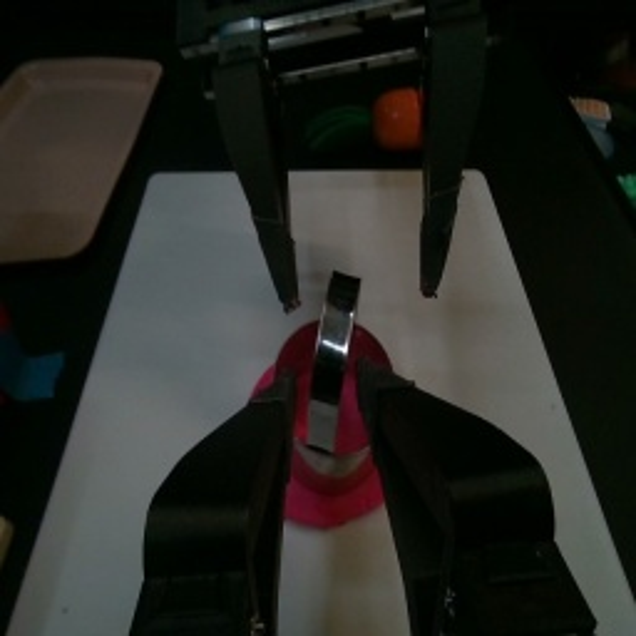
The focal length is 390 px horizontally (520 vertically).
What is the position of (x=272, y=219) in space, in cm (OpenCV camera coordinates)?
(-2.0, -3.3, 16.3)

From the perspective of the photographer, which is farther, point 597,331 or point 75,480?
point 597,331

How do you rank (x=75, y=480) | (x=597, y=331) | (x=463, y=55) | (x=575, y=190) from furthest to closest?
1. (x=575, y=190)
2. (x=597, y=331)
3. (x=75, y=480)
4. (x=463, y=55)

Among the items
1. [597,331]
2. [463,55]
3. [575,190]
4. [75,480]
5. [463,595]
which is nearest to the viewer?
[463,595]

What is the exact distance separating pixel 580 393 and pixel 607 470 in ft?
0.12

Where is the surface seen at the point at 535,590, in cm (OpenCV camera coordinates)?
(3.7, 3.4, 6.6)

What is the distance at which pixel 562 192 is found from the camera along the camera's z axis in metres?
0.32

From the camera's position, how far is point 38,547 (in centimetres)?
18.5

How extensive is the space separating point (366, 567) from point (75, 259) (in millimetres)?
247

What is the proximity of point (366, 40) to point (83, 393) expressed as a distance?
0.682 ft

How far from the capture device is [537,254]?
28.5cm

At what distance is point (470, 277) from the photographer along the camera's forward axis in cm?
27.3

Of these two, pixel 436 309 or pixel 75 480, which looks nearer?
pixel 75 480

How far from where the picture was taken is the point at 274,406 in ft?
0.36

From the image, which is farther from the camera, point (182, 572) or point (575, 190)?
point (575, 190)

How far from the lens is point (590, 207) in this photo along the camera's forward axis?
31.1 centimetres

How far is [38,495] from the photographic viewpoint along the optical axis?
0.20 m

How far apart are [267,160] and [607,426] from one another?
0.22 m

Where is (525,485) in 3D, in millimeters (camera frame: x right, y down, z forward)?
(39, 23, 73)

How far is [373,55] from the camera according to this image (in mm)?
153

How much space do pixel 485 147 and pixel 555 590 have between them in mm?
340

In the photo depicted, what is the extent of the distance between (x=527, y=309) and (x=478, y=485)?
0.22 metres

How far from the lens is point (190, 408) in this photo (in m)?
0.22
